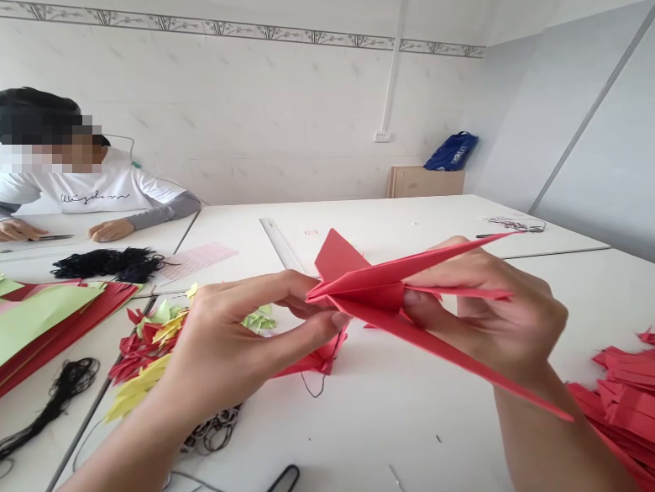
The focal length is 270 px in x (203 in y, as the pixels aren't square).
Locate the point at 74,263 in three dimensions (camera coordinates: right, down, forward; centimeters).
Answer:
(-56.4, 4.9, 59.9)

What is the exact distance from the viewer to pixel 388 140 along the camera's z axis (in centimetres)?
198.2

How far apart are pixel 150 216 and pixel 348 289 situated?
3.107 ft

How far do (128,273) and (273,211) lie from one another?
532 mm

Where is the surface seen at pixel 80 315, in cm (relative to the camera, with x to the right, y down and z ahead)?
(-44.5, 16.4, 49.4)

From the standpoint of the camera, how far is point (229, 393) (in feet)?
0.473

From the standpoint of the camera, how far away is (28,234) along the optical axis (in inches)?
29.51

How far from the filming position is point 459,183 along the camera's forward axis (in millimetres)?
2158

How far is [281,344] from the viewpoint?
148 millimetres

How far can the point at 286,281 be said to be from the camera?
148 mm

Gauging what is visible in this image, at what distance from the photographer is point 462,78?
1700mm

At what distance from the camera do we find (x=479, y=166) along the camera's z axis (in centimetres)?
195.3

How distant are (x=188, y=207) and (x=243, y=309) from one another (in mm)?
997

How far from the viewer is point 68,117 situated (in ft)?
2.302

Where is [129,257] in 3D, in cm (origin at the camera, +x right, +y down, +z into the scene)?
(-45.4, 3.4, 61.4)
